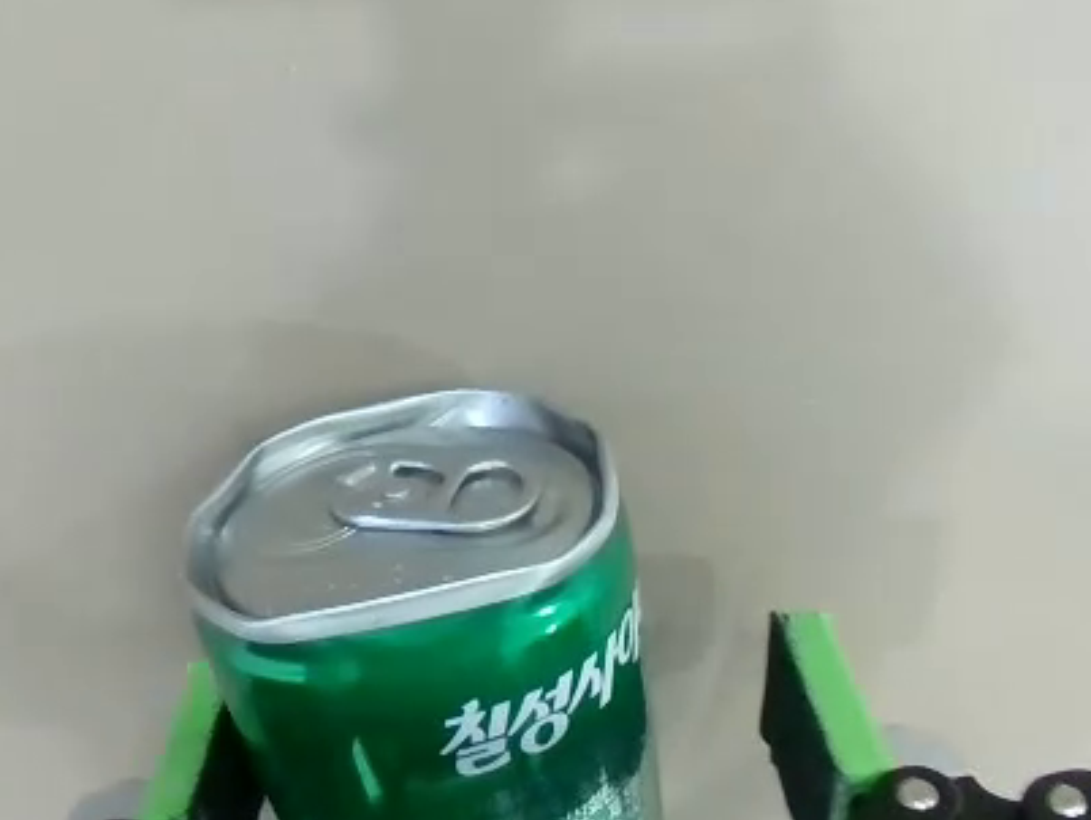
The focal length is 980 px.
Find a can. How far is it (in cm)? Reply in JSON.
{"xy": [413, 563], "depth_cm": 10.4}
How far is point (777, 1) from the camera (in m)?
0.116
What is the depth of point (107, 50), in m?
0.112
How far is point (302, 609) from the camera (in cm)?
10.2
